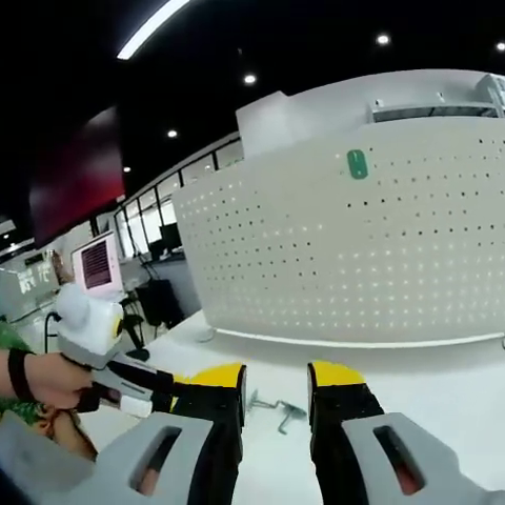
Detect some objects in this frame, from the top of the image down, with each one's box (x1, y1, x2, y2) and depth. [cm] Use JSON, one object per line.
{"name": "green plastic holder", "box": [347, 149, 368, 180], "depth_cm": 28.6}
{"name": "computer monitor", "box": [160, 223, 182, 251], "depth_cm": 269.4}
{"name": "computer monitor", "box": [72, 231, 123, 299], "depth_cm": 64.1}
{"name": "black object", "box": [149, 239, 167, 261], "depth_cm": 263.1}
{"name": "black object", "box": [136, 280, 184, 329], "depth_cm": 236.1}
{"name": "black object", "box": [126, 348, 150, 362], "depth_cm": 44.9}

